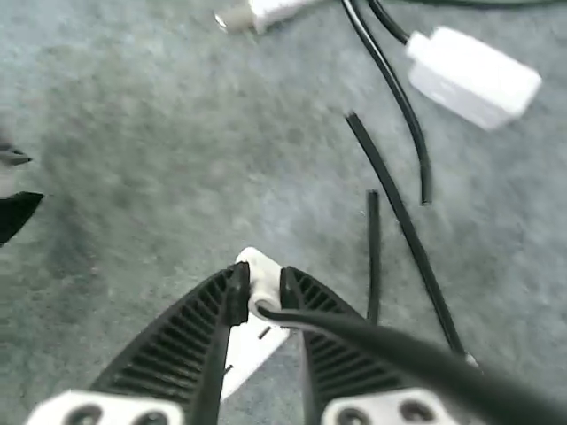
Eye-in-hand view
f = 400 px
By how much does the camera's distance to the spot at (64, 50) exceed its distance to the white rectangular outlet block @ (473, 74) (centimeters)? -> 3.5 cm
Please tell me the depth of the spot at (150, 125) as seen from the camera. [centimeters] -> 20.5 cm
Please report the distance between the lens and the spot at (244, 221). [centimeters] -> 20.2 cm
Estimate the distance that separates the spot at (148, 212) and the spot at (39, 324). [centimeters] -> 7.0 cm
Need depth of the spot at (39, 324) from the camera. [centimeters] -> 18.6 cm
Taking depth into account, what's the distance between the white rectangular outlet block @ (473, 74) and the spot at (388, 42) (centimeters)? -> 4.8 cm
what depth is the spot at (388, 42) at
[centimeters] -> 20.1 cm
How much distance lies between the spot at (150, 125) and the spot at (244, 221), point to point (centimeters)? -> 6.9 cm
